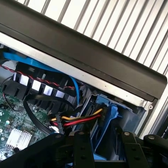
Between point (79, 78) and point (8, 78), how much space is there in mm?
226

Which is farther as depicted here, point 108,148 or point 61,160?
point 108,148

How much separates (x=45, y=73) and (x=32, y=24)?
8.7cm

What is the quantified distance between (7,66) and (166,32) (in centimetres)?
35.3

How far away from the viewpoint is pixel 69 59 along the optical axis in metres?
0.154

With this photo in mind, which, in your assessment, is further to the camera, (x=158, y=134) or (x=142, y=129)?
(x=158, y=134)

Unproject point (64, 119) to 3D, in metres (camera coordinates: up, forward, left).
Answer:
(-0.036, 0.139, 0.019)

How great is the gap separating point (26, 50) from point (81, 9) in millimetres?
218

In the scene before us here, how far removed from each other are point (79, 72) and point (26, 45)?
0.064 metres

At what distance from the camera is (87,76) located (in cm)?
15.6

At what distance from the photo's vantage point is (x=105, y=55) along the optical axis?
0.505ft

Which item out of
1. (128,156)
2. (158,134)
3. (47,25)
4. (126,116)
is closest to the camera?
(128,156)

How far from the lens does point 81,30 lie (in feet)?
1.048

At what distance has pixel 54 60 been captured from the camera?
15.4cm

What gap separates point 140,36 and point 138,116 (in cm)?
22.2

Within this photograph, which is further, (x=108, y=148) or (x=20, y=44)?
(x=108, y=148)

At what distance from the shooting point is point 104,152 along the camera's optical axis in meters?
0.214

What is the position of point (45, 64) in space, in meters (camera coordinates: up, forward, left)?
(0.023, 0.166, 0.046)

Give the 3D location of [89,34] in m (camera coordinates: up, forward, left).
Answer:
(0.115, 0.320, -0.012)

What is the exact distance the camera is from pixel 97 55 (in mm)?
153

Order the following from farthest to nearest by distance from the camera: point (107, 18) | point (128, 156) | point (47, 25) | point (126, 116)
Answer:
point (107, 18), point (126, 116), point (47, 25), point (128, 156)

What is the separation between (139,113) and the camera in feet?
0.582

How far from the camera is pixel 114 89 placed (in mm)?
159
